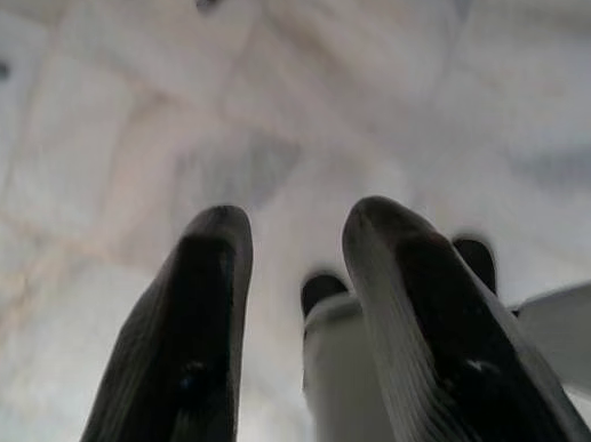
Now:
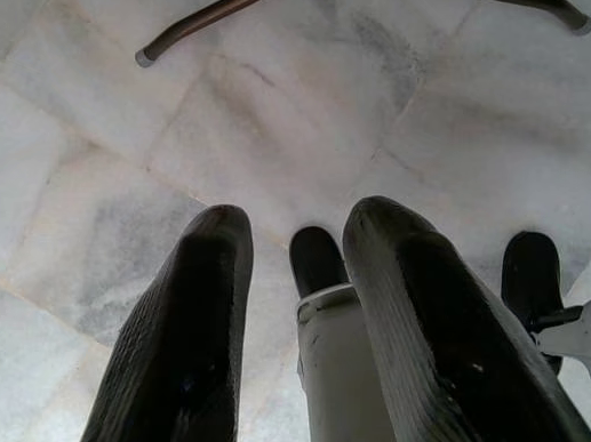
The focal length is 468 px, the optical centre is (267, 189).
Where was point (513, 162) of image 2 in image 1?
[580, 58]
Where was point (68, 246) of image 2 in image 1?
[150, 201]
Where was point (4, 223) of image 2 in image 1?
[80, 187]
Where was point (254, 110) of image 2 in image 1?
[320, 41]
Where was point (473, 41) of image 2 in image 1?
out of view
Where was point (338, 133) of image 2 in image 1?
[406, 52]
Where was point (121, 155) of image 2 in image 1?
[193, 103]
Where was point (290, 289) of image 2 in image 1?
hidden
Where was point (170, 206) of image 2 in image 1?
[250, 146]
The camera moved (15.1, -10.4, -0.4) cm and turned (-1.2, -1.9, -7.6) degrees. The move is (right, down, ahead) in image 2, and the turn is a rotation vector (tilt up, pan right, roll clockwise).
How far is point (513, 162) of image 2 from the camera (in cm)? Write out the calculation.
In image 1: (580, 58)
Lens distortion: small
With the camera's turn undone = (580, 58) rotated by (1.2, 1.9, 7.6) degrees = (621, 89)
Disparity in x = 621 - 513 = 108 px
Pixels from centre = 621 - 267 = 354 px
Depth = (focal length * move right - pixels from centre * move ahead) / disparity = (468 * 15.1 - 354 * (-0.4)) / 108 = (7066.8 - (-141.6)) / 108 = 7208.4 / 108 = 66.7 cm
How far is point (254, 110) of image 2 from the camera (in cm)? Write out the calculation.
In image 1: (320, 41)
Lens distortion: small
With the camera's turn undone = (320, 41) rotated by (1.2, 1.9, 7.6) degrees = (356, 39)
Disparity in x = 356 - 254 = 102 px
Pixels from centre = 356 - 267 = 89 px
Depth = (focal length * move right - pixels from centre * move ahead) / disparity = (468 * 15.1 - 89 * (-0.4)) / 102 = (7066.8 - (-35.6)) / 102 = 7102.4 / 102 = 69.6 cm
